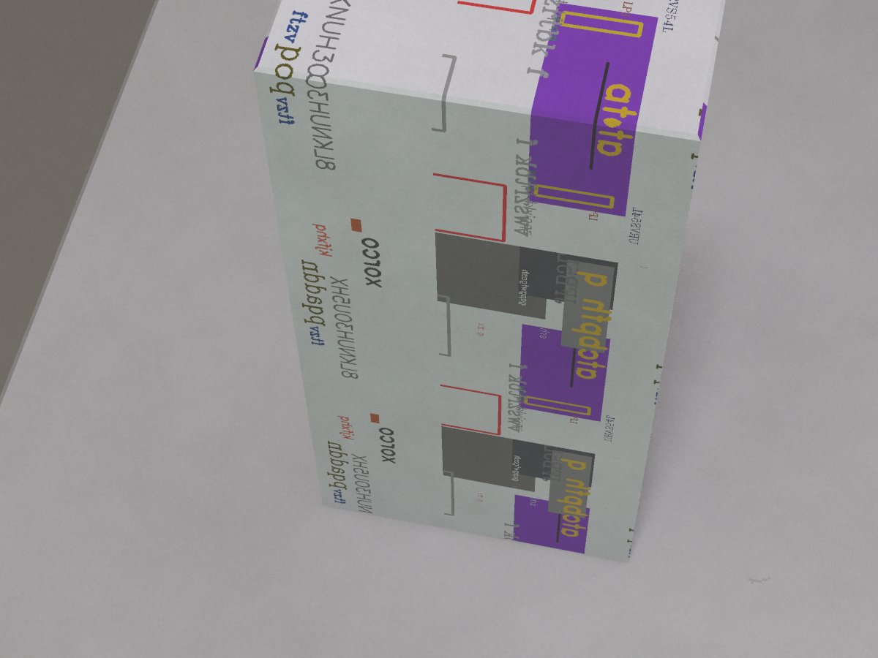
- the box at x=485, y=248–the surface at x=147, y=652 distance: 16.1 centimetres
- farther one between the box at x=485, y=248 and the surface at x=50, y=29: the surface at x=50, y=29
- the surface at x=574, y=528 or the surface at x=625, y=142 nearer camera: the surface at x=625, y=142
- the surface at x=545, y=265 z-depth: 35.5 centimetres
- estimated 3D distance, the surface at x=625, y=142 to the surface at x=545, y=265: 4.5 centimetres
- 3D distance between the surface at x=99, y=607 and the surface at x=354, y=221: 15.5 centimetres
